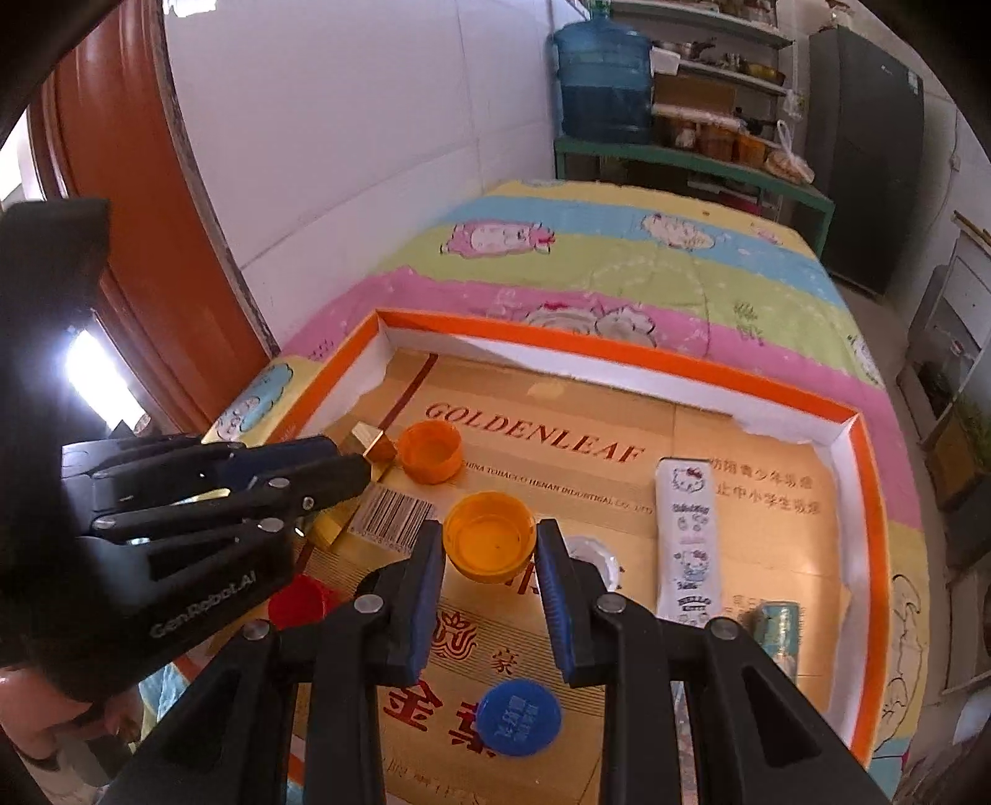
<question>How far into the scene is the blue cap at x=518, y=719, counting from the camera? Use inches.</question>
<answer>approximately 3.9 inches</answer>
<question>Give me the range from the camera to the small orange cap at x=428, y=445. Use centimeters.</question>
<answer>approximately 17.7 centimeters</answer>
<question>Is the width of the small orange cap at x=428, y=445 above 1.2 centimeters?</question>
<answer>yes</answer>
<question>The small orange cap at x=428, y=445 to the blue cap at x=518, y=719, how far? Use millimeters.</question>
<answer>approximately 124 millimeters</answer>
